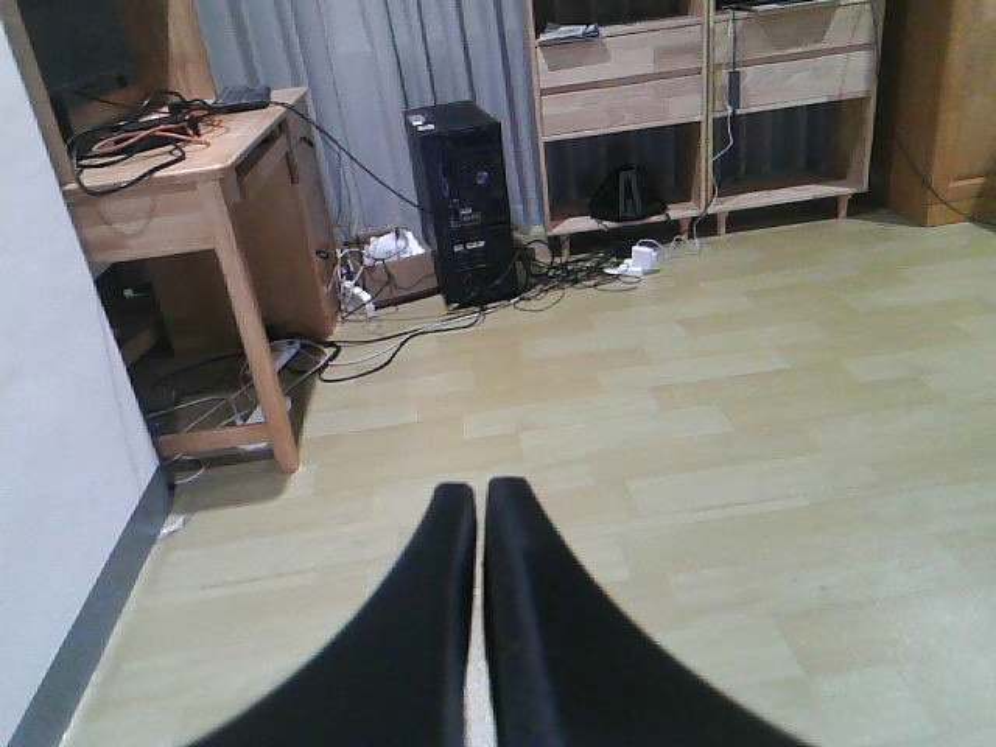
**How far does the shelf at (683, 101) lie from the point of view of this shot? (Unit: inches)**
roughly 103.9 in

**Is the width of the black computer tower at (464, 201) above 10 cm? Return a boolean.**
true

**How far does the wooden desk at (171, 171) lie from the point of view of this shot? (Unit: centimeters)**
roughly 154.3 cm

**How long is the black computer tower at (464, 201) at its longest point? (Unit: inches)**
roughly 27.5 in

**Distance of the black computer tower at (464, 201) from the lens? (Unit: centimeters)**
roughly 243.0 cm

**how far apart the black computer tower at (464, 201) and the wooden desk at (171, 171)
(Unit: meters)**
roughly 1.057 m

